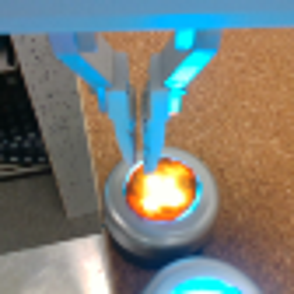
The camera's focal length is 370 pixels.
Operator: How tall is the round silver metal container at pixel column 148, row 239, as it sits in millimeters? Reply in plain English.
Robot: It's 40 millimetres tall.
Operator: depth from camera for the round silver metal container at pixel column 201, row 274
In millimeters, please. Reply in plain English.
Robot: Its depth is about 177 millimetres.
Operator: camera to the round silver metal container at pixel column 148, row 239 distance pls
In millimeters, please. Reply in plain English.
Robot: Close to 195 millimetres.
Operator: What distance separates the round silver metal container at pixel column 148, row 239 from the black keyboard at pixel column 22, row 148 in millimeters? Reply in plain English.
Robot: It comes to 1562 millimetres.
